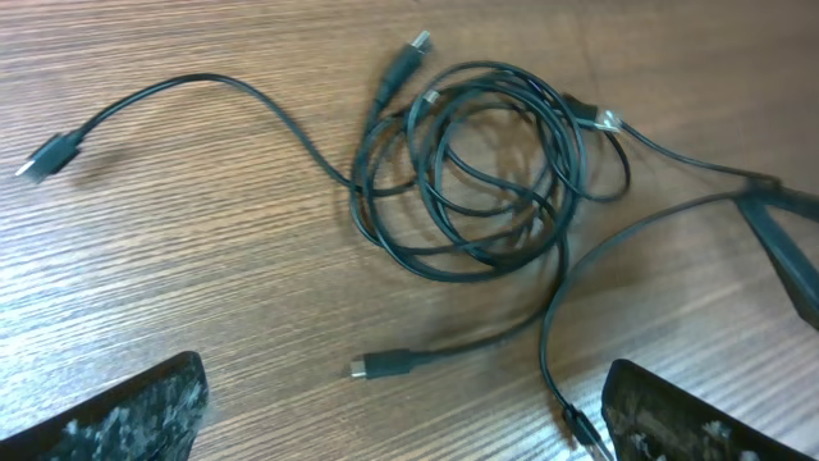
(1) i need the depth for the smaller connector at [58, 151]
Reply in plain English.
Solution: The camera sees the smaller connector at [58, 151] at a depth of 17.9 centimeters.
(2) Okay, and how long is the smaller connector at [58, 151]? Reply in plain English.
Solution: Taking its longest dimension, the smaller connector at [58, 151] measures about 2.7 centimeters.
